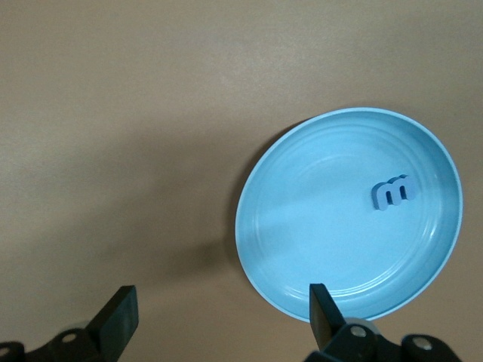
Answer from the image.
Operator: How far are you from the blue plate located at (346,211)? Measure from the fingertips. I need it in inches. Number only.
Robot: 5.9
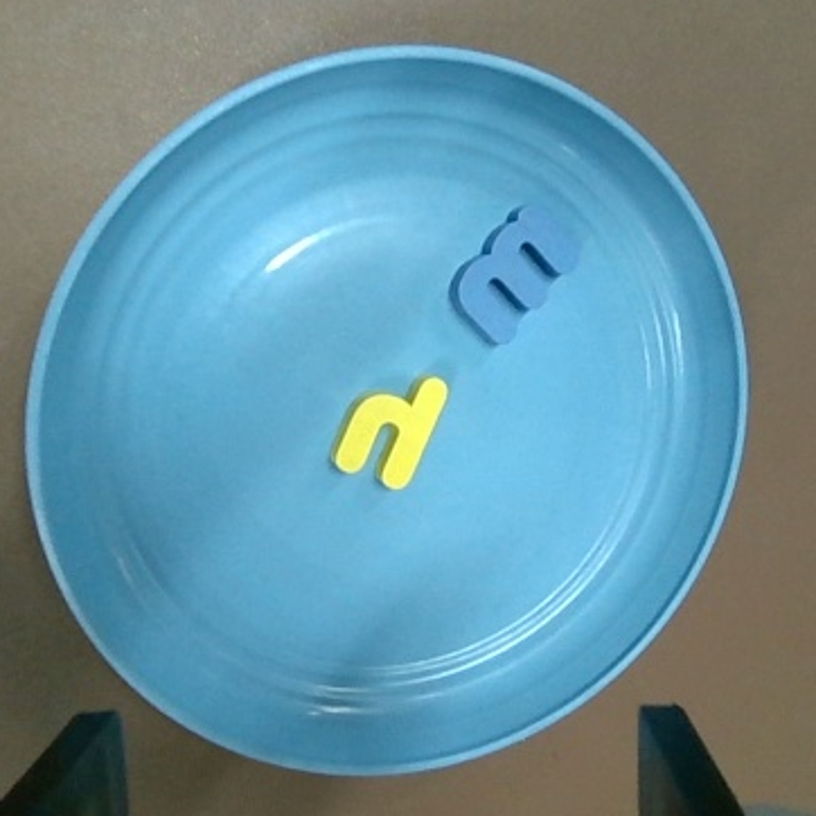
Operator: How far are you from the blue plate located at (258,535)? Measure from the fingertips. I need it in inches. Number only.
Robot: 3.6
